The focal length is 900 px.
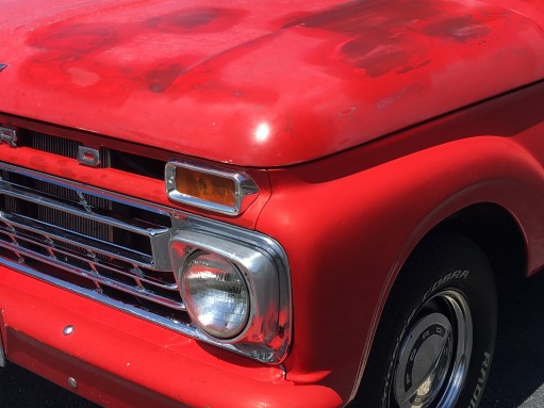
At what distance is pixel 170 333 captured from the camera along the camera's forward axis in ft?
7.37

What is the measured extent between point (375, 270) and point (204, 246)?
41 cm

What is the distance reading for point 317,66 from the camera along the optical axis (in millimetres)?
2235

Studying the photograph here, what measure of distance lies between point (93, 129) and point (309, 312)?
0.69m

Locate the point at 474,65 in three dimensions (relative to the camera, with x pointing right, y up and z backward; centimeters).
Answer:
(56, 38, -248)

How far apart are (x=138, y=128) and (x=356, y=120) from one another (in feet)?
1.68

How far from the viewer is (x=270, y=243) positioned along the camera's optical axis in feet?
6.52

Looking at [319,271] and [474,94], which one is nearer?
[319,271]

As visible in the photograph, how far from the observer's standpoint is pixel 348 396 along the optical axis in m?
2.18

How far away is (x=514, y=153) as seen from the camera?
8.57 ft

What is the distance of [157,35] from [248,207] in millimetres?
756

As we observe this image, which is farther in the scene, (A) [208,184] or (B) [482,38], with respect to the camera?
(B) [482,38]

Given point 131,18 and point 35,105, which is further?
point 131,18

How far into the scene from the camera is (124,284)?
2.34 metres

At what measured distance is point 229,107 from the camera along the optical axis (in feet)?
6.76

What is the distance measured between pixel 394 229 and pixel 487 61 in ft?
2.19

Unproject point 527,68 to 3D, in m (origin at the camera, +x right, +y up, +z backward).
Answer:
(0.76, 0.40, -2.65)

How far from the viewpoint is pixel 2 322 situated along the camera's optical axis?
7.92ft

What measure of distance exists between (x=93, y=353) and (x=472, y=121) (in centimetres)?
117

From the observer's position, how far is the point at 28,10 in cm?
293

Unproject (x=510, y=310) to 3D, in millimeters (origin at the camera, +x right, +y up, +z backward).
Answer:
(985, -437, -3792)
